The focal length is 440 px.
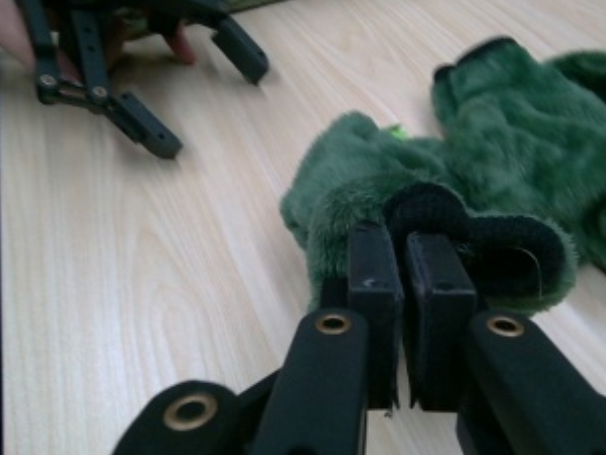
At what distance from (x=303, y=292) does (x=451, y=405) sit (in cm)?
13.4

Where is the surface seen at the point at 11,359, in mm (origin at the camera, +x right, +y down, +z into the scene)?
(-127, 58, 206)

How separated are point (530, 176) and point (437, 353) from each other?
14.6 cm

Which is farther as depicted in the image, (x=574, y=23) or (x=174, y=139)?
(x=574, y=23)

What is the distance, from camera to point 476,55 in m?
0.238

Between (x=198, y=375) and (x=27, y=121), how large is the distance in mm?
230

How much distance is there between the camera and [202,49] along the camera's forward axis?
0.342 m

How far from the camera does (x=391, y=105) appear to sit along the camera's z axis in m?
0.277

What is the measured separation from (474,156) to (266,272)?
112mm

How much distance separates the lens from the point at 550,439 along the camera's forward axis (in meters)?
0.045

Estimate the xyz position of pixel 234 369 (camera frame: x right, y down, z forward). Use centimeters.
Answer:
(-2.8, 6.0, 18.8)

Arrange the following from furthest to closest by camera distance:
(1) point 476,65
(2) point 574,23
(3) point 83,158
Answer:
(2) point 574,23 → (3) point 83,158 → (1) point 476,65

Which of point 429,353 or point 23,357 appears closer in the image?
point 429,353

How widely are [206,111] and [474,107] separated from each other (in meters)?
0.172

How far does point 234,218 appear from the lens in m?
0.238

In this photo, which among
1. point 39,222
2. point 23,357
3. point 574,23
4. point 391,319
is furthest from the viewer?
point 574,23

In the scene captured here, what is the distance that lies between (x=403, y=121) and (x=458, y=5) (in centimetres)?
15.3

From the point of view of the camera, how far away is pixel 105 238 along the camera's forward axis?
0.241 m

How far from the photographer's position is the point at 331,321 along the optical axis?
7.0 cm

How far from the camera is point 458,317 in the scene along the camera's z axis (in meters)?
0.070

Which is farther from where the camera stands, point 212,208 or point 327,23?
point 327,23

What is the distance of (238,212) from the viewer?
240 mm

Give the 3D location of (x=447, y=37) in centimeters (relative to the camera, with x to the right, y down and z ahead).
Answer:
(10.9, -14.3, 31.5)
